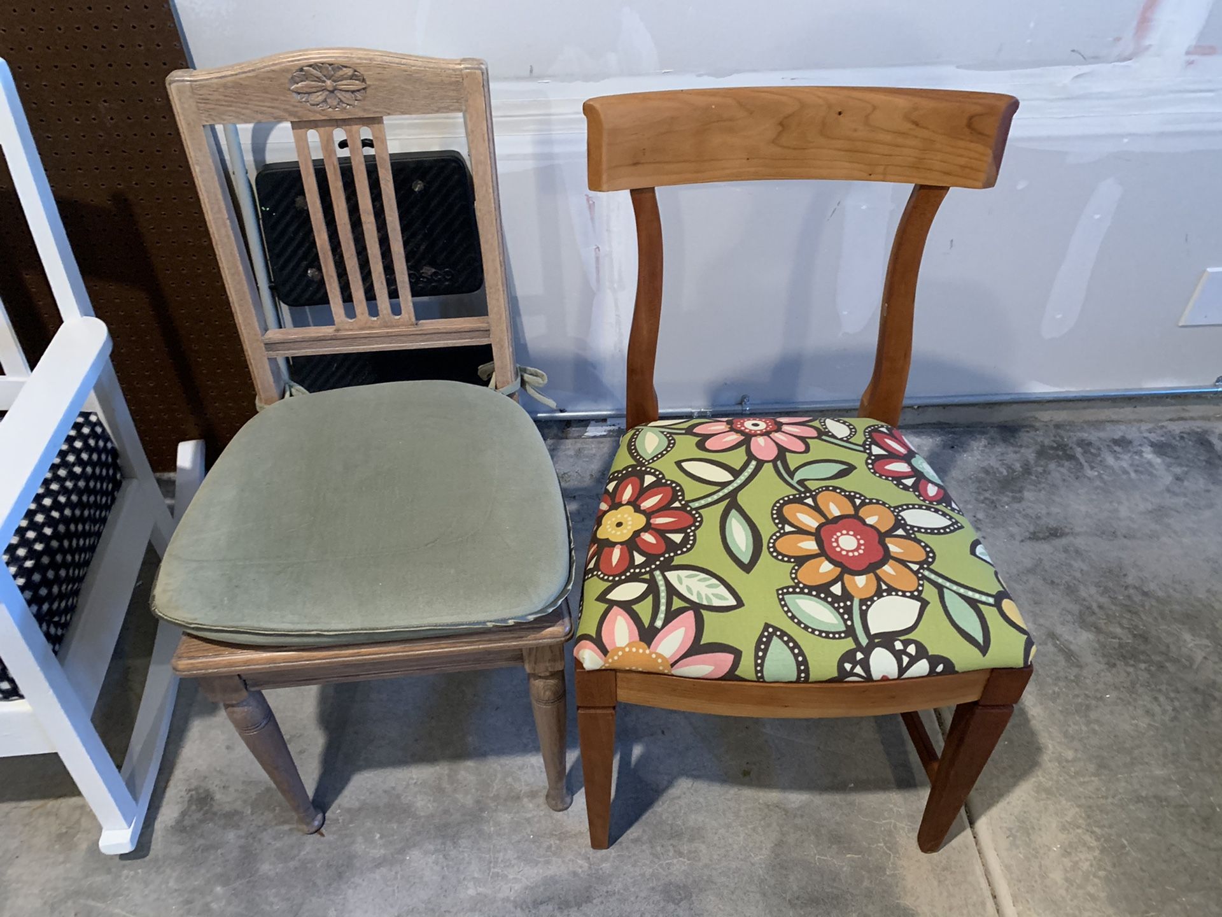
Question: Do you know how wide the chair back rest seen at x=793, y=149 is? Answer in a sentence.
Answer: From the image, the width of the chair back rest seen at x=793, y=149 is estimated at 44.2 cm.

